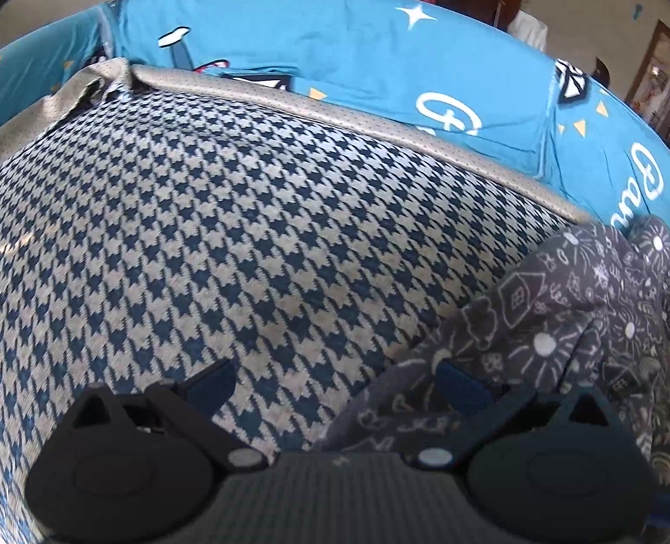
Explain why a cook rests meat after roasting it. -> Resting lets the juices settle so the meat stays moist when it is cut.
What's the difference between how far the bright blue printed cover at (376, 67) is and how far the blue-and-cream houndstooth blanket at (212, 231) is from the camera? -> Approximately 9.7 cm.
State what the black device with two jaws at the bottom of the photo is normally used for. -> It is normally used for gripping and picking up objects.
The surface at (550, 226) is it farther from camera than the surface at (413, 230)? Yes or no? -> Yes.
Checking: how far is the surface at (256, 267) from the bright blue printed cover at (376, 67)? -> Approximately 27.8 cm.
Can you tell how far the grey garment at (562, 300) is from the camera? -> Approximately 20.6 cm.
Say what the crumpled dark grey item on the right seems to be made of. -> It seems to be made of soft, thin cloth.
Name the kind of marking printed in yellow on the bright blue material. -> Small triangles
